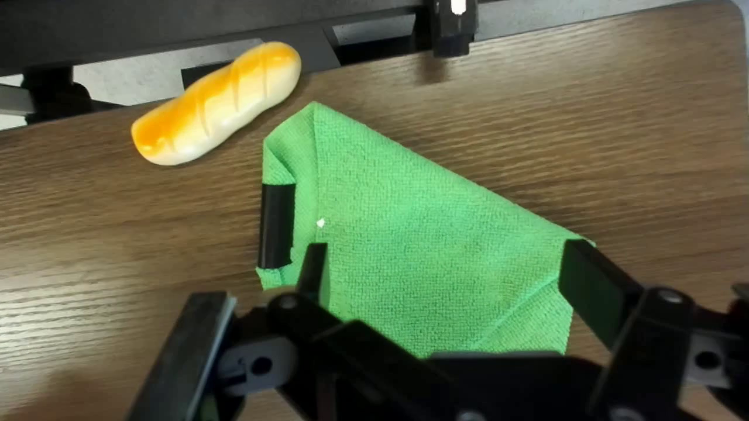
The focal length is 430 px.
What size is the bread roll along its longest edge? 10.5 centimeters
Depth to the black clamp, please. 21.2 centimeters
need width of the bread roll 3.4 centimeters
Along the viewing direction, how far away is the bread roll? 23.5 centimeters
